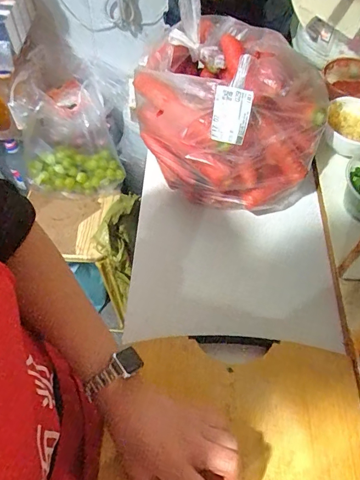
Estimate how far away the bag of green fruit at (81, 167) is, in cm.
111.6
